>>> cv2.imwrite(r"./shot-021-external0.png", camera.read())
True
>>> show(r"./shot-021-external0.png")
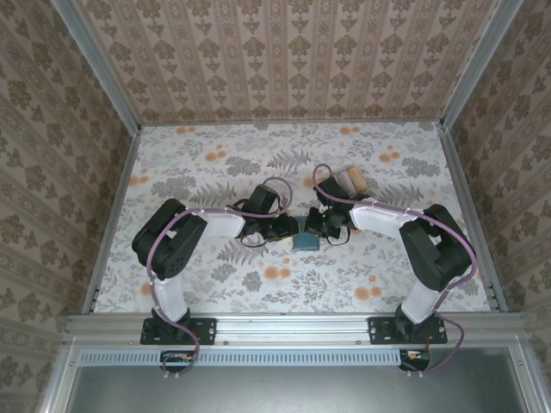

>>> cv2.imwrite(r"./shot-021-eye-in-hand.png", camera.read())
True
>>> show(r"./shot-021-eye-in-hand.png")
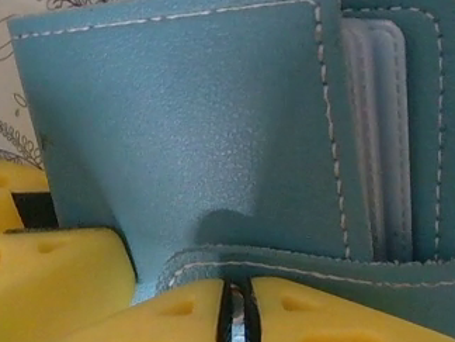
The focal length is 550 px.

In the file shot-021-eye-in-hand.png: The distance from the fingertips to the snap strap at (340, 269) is 0.02 m.
